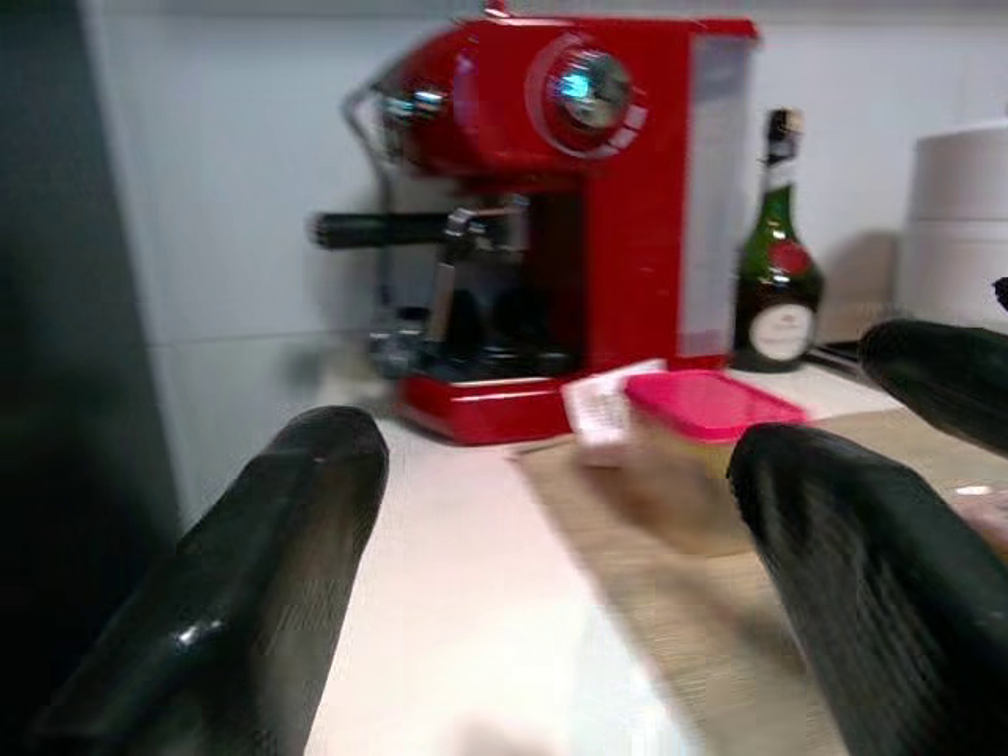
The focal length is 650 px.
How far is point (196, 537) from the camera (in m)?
0.063
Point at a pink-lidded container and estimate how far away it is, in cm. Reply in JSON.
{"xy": [690, 416], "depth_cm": 29.4}
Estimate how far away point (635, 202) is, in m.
0.431
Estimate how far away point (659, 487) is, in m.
0.321
